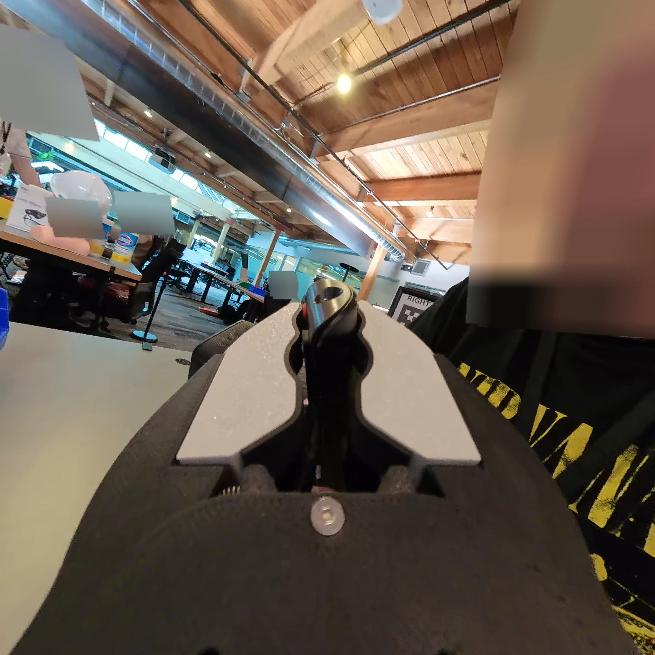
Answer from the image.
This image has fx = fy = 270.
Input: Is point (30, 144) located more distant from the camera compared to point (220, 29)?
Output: yes
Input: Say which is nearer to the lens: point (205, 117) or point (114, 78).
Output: point (114, 78)
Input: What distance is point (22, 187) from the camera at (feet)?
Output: 4.3 ft
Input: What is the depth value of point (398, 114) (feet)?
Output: 10.5 ft
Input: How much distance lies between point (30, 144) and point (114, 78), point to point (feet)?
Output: 11.1 ft
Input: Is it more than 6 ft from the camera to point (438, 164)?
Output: yes
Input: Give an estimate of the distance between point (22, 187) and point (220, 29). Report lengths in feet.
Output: 10.8 ft
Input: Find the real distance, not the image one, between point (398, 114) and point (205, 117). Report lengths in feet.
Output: 8.1 ft
